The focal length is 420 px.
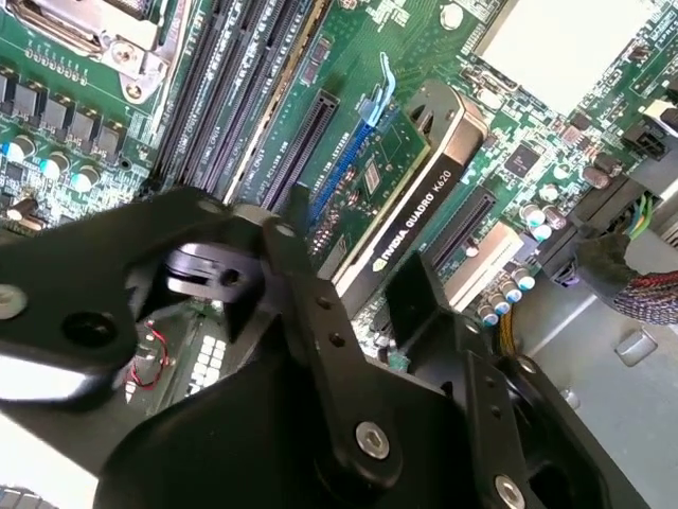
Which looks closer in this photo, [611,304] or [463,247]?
[611,304]

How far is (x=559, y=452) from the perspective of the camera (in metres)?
0.09

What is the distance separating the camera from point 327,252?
0.472 ft

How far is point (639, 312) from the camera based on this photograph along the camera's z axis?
0.438 ft

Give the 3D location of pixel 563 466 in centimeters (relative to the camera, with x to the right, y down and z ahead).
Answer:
(4.8, 4.5, 8.8)

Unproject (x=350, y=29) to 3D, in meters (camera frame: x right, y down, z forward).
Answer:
(0.005, -0.083, 0.154)

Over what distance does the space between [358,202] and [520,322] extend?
0.13 metres

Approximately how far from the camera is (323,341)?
0.08 m

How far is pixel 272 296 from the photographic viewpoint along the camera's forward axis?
0.10 metres

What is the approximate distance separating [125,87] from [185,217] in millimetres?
98

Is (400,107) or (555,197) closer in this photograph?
(400,107)

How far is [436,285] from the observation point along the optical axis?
13.4 cm

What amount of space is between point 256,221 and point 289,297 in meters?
0.03

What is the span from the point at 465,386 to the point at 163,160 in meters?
0.15

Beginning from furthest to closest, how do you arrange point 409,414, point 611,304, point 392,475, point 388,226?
point 611,304
point 388,226
point 409,414
point 392,475

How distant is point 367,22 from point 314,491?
5.97 inches

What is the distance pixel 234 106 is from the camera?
6.53 inches

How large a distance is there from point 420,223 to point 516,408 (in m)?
0.05

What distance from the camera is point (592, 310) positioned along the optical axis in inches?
7.32

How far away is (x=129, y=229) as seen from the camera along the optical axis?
0.08 meters

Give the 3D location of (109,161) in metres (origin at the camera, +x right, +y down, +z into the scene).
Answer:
(-0.096, -0.039, 0.176)

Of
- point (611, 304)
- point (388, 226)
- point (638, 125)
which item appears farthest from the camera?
point (638, 125)

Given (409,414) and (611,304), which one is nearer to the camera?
(409,414)
